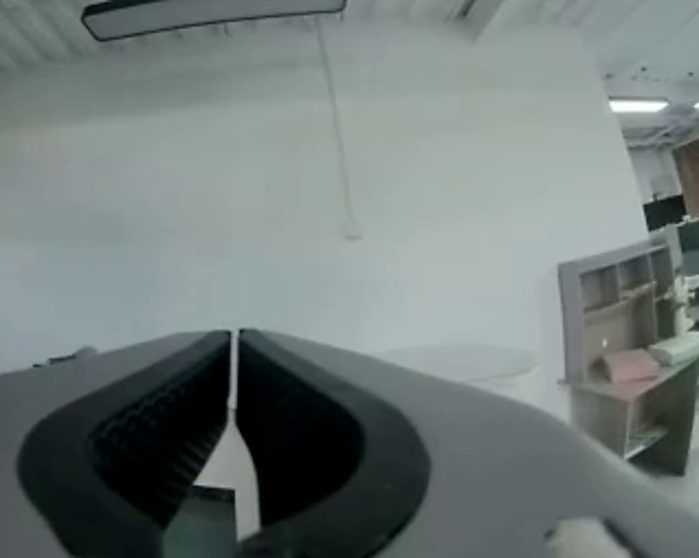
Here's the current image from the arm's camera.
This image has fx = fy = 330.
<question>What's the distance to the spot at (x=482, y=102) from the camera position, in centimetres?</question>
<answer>176.3 centimetres</answer>
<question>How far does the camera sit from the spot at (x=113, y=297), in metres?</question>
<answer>1.391 metres</answer>
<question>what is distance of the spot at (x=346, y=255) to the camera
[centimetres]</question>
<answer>160.6 centimetres</answer>
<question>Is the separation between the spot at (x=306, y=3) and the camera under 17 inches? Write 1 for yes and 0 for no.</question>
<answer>0</answer>
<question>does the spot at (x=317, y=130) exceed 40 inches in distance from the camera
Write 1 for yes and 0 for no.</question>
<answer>1</answer>
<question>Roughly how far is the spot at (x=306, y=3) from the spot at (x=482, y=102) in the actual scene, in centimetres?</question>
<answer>118.3 centimetres</answer>
